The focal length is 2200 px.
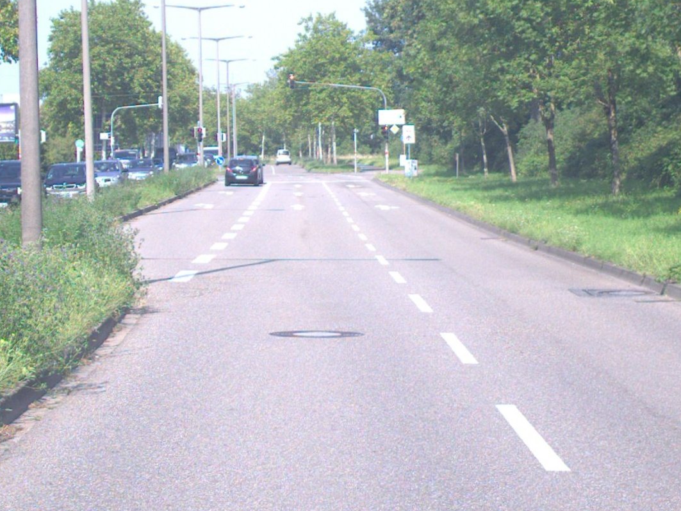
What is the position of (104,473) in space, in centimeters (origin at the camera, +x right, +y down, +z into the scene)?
(-118, 108, 1096)

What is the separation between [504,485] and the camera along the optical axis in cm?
1062

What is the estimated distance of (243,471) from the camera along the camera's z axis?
11.0 m

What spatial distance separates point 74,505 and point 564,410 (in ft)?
15.8

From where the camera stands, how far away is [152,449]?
11.8m

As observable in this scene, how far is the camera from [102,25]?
58.2 meters

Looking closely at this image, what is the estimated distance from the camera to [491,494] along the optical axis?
10357 mm

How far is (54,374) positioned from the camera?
46.2ft

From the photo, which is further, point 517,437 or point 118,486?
point 517,437

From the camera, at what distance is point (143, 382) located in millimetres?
15487

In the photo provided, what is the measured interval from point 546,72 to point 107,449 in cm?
4950

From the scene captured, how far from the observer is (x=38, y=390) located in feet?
44.3

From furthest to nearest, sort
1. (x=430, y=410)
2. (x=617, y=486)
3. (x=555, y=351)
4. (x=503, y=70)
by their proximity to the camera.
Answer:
(x=503, y=70) > (x=555, y=351) > (x=430, y=410) > (x=617, y=486)

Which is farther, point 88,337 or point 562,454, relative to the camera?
point 88,337

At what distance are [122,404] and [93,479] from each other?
133 inches

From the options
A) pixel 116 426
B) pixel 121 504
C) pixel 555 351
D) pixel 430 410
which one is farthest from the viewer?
pixel 555 351

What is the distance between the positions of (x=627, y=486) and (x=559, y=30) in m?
49.6

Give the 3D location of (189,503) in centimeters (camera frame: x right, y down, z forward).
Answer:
(-67, 110, 982)

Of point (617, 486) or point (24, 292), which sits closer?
point (617, 486)

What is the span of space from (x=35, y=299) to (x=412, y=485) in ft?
13.9

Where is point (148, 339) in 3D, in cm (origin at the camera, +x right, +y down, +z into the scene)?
(-167, 73, 1913)

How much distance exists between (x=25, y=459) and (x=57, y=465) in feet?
0.98

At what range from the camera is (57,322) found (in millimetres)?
15314
